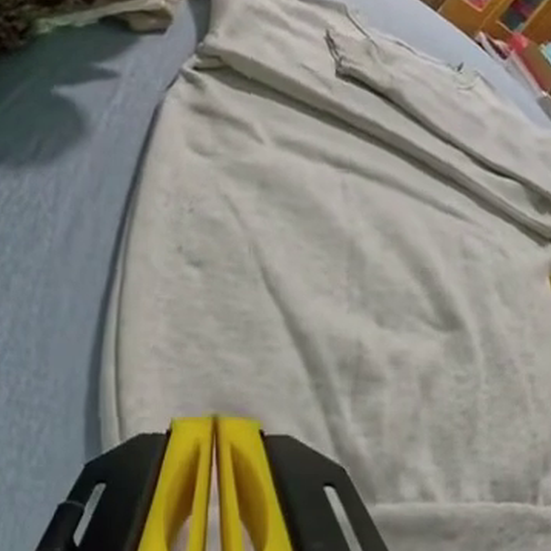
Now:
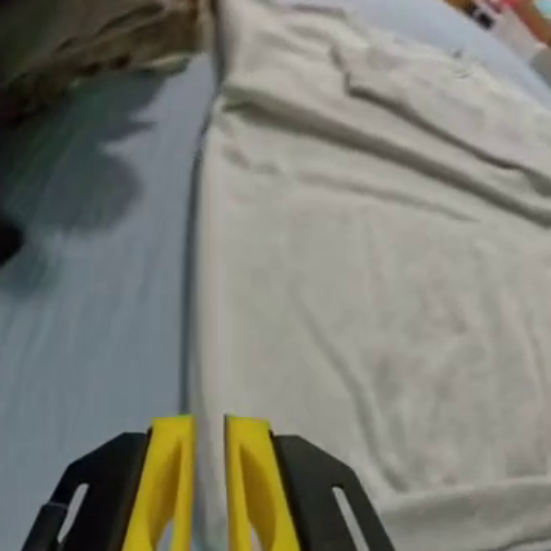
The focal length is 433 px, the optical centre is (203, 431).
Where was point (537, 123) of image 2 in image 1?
[538, 144]
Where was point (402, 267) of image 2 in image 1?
[382, 248]
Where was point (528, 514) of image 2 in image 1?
[513, 549]
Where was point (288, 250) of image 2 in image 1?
[250, 209]
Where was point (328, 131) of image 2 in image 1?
[313, 104]
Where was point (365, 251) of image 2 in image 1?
[341, 225]
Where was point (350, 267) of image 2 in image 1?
[321, 237]
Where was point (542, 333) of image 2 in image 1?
[534, 346]
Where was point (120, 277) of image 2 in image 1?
[46, 215]
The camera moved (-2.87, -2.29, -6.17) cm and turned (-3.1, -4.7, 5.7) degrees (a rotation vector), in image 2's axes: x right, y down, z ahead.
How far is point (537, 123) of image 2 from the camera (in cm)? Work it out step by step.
Same point in image 1: (538, 144)
Lens distortion: too large to triangulate
Depth ≈ 42.3 cm
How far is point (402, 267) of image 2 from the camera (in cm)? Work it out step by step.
Same point in image 1: (382, 248)
Lens distortion: too large to triangulate
Depth ≈ 32.5 cm
